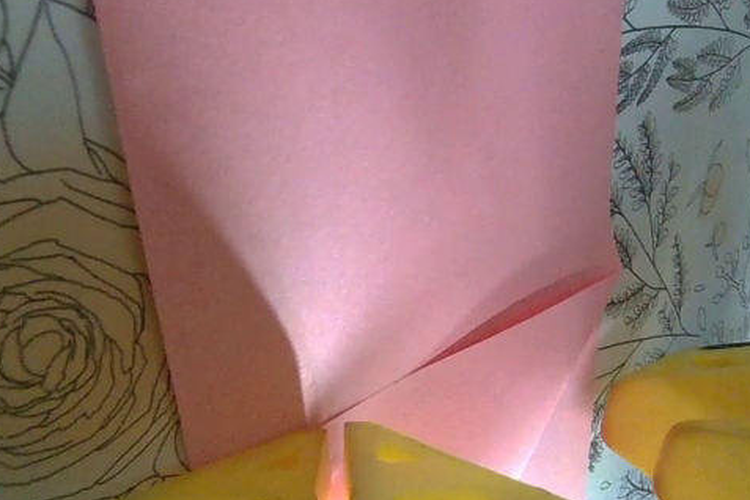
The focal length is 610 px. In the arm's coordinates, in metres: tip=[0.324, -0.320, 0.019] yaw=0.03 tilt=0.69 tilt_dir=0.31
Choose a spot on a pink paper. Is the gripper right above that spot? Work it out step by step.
Pink paper: at (360, 44)
Where the gripper would land: (329, 450)
Gap right in the image ≈ 0.004 m
Gap up in the image ≈ 0.060 m
Image right, in the arm's axes = (cos(yaw), sin(yaw)) = (cos(0.03), sin(0.03)) = (1.000, 0.030)
Image up, in the arm's axes = (-sin(yaw), cos(yaw)) = (-0.030, 1.000)
Move = gap right × image right + gap up × image up = 0.004 × (1.000, 0.030) + 0.060 × (-0.030, 1.000) = (0.002, 0.060) m
New position = tip + move = (0.324, -0.320) + (0.002, 0.060) = (0.326, -0.260) m
Length of the move = √(0.002² + 0.060²) = 0.060 m
Lined up (within 0.02 m)? 0.060 ≥ 0.02, so no
